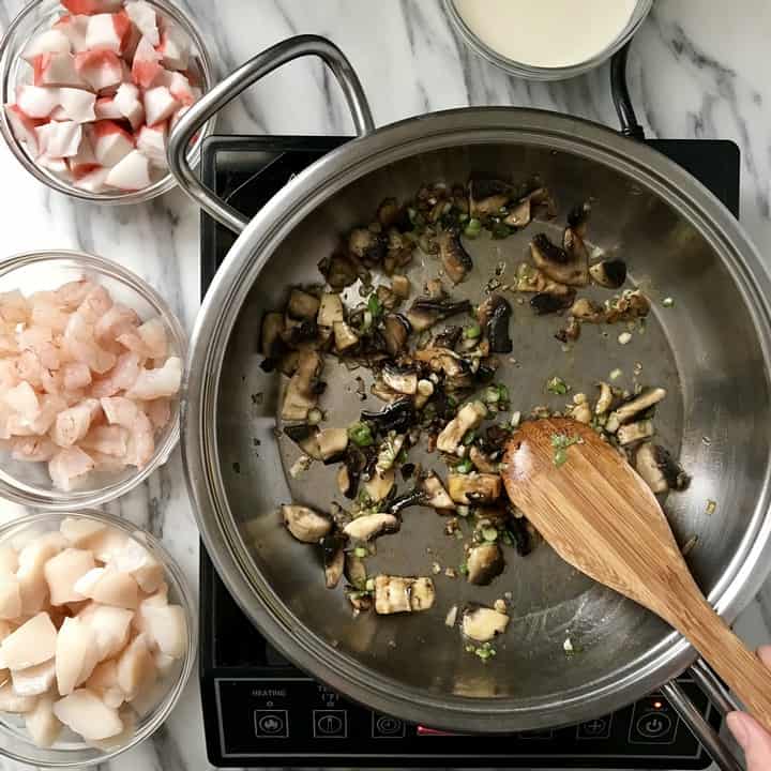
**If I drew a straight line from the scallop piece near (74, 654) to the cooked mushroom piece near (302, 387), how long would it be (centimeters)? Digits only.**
17.5

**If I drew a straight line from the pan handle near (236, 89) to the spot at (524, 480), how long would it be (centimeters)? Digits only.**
24.0

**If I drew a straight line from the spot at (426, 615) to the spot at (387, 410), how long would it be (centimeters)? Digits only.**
10.7

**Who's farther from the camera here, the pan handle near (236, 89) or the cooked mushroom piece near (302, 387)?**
cooked mushroom piece

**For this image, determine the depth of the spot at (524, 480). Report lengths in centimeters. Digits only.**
75.0

